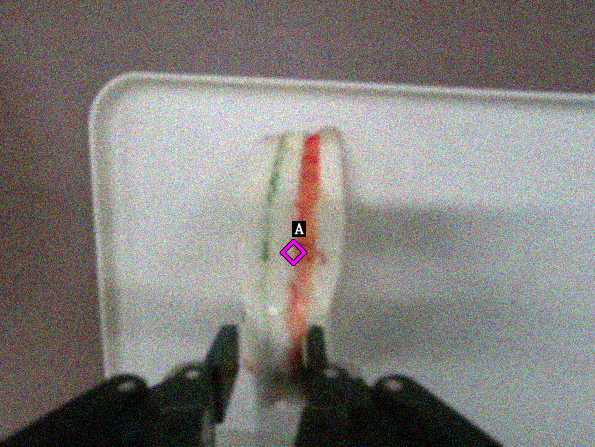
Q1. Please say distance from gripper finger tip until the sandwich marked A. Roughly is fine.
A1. 4 cm.

